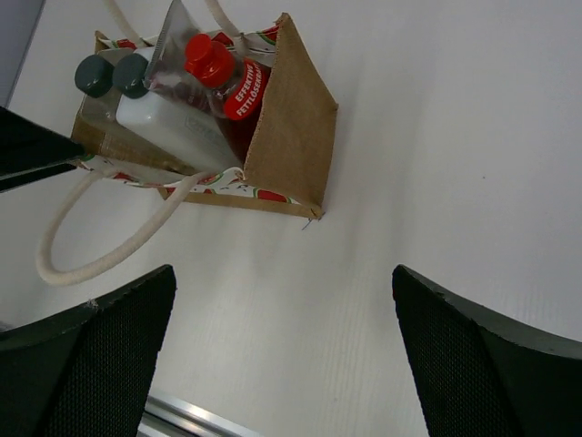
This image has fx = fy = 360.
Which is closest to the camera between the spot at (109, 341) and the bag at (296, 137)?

the spot at (109, 341)

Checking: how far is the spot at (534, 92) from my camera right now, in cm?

roughly 34.6 centimeters

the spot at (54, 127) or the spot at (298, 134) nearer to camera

the spot at (298, 134)

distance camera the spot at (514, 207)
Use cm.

roughly 33.2 centimeters

